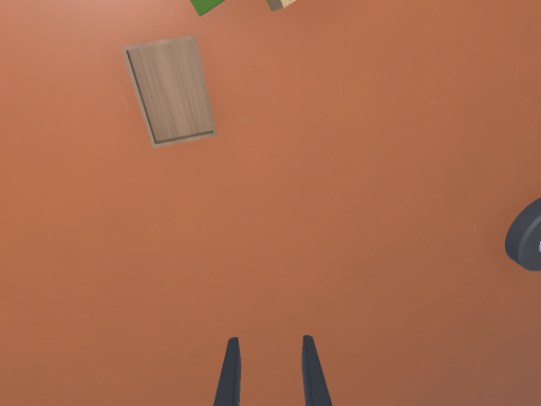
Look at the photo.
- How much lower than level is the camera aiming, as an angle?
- Approximately 61°.
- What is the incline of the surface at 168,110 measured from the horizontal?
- Approximately 0°.
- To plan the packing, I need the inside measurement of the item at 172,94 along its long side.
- Approximately 0.06 metres.
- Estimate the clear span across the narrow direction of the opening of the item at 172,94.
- Approximately 0.04 metres.
